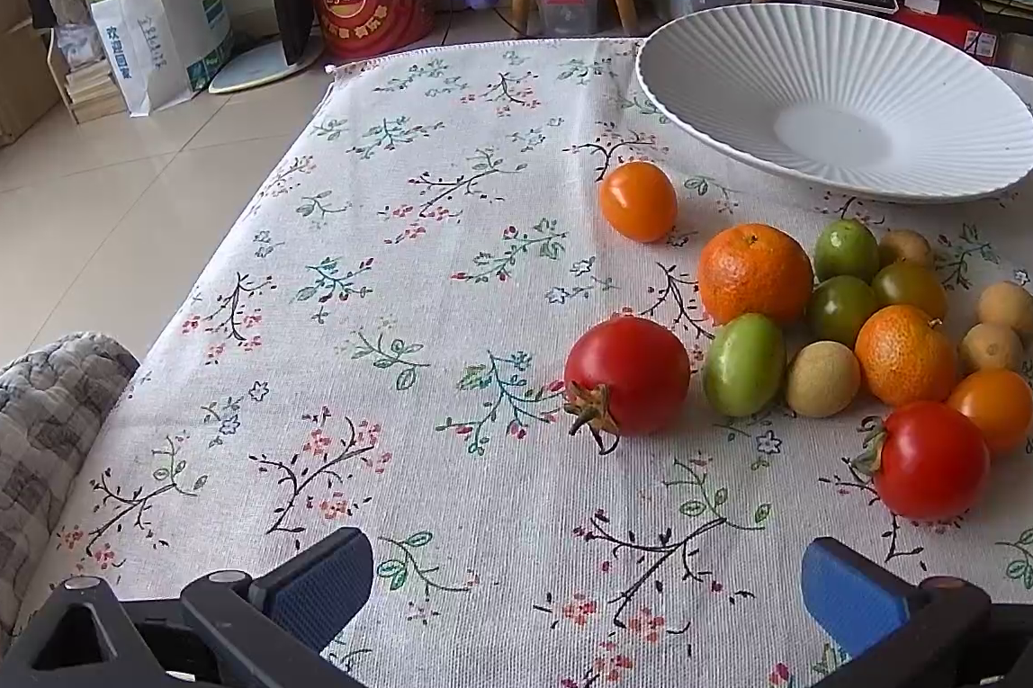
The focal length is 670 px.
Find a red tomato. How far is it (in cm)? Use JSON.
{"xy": [630, 371], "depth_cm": 19.8}
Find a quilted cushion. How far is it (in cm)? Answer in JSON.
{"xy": [30, 415], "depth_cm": 20.6}
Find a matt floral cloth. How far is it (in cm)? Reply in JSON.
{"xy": [364, 355], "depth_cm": 24.5}
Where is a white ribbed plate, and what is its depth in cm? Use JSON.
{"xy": [859, 103], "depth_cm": 32.9}
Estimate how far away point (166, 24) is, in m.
1.04
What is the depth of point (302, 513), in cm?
20.5
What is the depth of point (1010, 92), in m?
0.28
